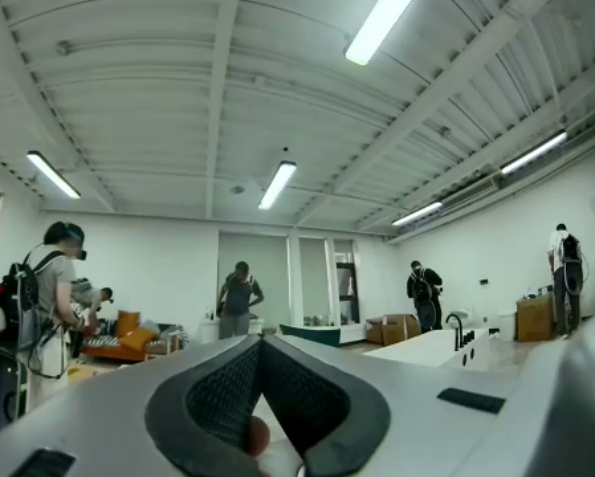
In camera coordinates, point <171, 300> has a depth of 10.2 ft.
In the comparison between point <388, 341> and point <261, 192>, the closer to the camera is point <261, 192>.
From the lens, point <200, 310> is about 10.9 ft away.
